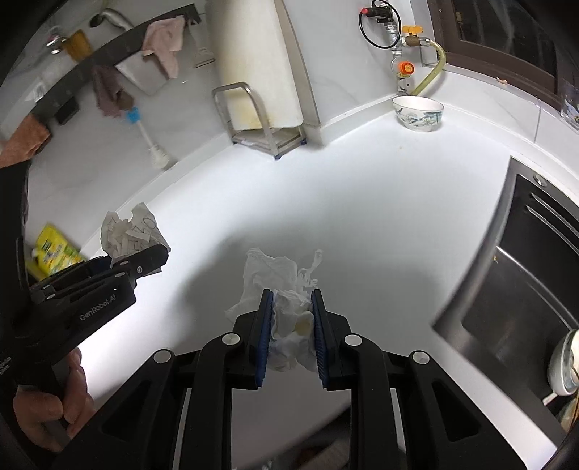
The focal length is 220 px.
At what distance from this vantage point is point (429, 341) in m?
0.157

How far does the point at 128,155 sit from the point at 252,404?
561 mm

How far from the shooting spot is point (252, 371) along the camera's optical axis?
64mm

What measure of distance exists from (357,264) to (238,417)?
0.196 m

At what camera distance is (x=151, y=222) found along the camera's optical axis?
0.524 feet

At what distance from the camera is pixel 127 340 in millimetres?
239

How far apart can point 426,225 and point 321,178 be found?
6.93 inches

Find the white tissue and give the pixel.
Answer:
(286, 289)

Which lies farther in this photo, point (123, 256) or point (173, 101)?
point (173, 101)

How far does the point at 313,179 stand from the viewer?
0.343 meters

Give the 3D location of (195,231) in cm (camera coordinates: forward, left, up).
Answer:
(34.2, 15.7, 2.5)

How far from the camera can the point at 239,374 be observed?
63mm

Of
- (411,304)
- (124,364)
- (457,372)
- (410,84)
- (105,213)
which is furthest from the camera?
(105,213)

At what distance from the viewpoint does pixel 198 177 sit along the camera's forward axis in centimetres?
47.6

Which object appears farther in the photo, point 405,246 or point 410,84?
point 410,84

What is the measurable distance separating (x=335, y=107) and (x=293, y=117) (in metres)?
0.138

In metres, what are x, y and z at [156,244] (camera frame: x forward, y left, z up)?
(0.154, 0.107, 0.002)

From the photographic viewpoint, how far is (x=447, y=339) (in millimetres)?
152
